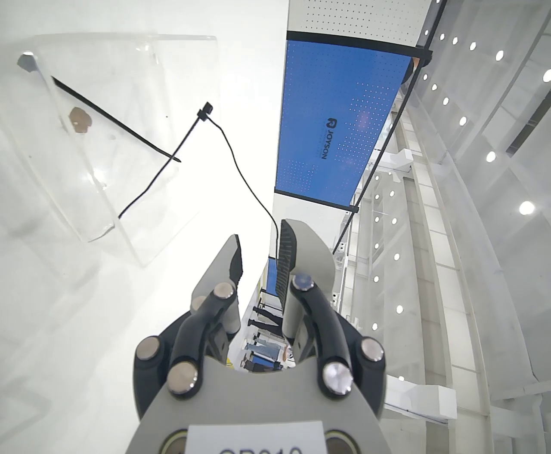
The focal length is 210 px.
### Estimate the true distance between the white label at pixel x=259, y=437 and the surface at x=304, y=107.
216.2 cm

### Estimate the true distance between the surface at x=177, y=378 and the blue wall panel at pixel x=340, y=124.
213.9 cm

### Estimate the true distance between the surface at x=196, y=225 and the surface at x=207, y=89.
13.5 cm

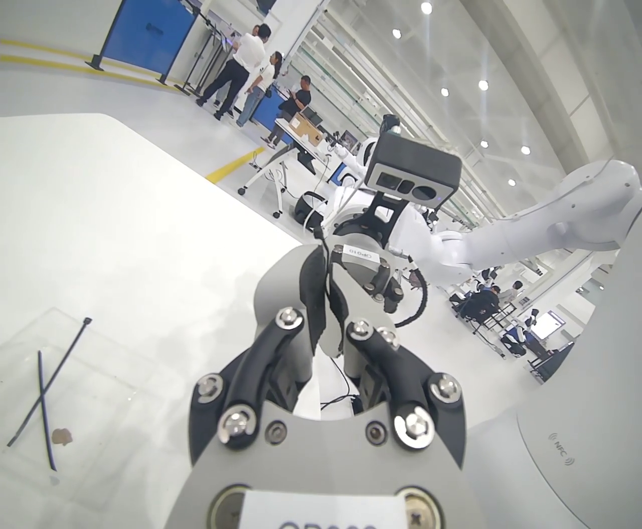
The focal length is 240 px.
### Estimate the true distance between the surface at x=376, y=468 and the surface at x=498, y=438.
42.1 cm

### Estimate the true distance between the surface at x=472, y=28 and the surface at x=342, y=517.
611.2 cm

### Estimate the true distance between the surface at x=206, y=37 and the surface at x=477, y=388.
635.8 cm

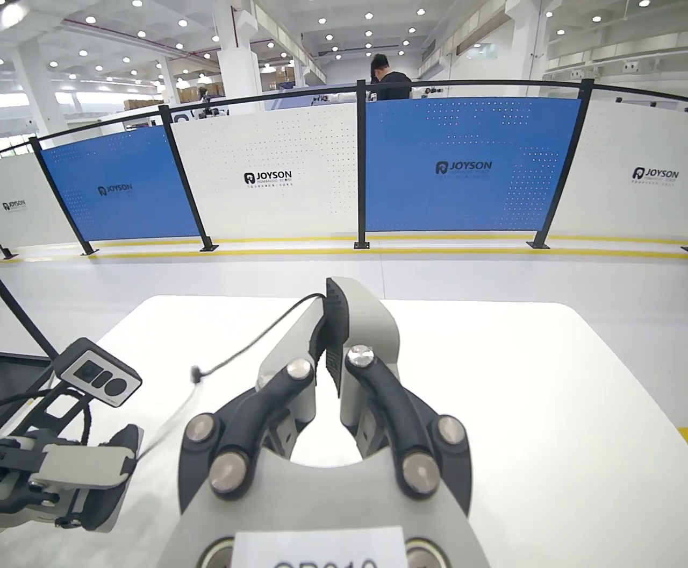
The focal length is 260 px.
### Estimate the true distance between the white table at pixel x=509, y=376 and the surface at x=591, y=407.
11.1 cm

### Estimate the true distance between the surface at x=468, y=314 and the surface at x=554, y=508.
32.0 cm

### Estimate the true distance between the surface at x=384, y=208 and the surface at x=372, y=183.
23.0 cm

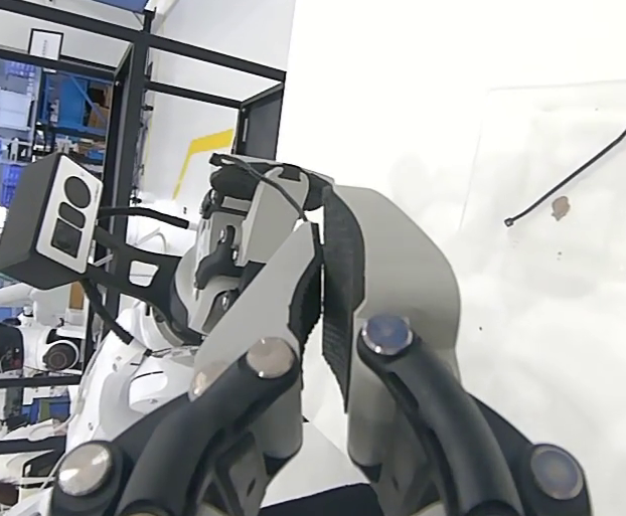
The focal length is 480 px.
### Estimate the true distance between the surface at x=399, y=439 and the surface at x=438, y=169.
31.8 cm

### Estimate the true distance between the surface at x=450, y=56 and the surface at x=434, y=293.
33.0 cm

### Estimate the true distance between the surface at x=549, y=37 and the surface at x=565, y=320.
17.9 cm

